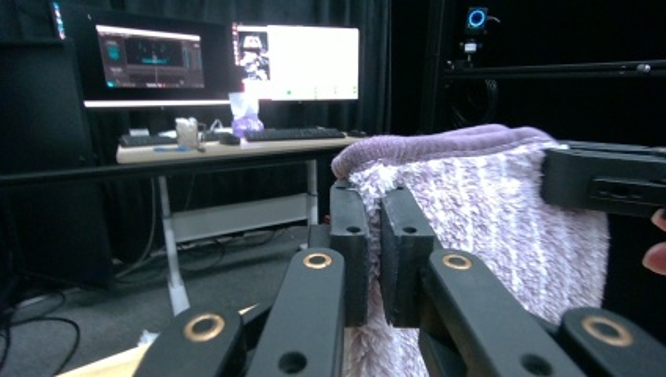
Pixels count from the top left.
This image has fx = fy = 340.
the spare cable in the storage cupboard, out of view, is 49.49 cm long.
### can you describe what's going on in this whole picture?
a black gripper is holding a fuzzy, striped purple and white piece of fabric up close, and another dark gripper or clamp touches it on the right. behind it there's a desk with two lit monitors and some clutter, in a room with dark curtains. part of someone's hand shows at the right edge.

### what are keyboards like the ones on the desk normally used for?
typing on a computer

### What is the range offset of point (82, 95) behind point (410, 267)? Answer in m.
approximately 1.159 m

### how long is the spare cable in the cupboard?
the spare cable is 49.49 cm long.

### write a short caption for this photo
a robot-style gripper pinches a fluffy lavender cloth in front of a computer desk.

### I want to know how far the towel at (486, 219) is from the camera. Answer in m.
approximately 0.129 m

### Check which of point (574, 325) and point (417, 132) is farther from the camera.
point (417, 132)

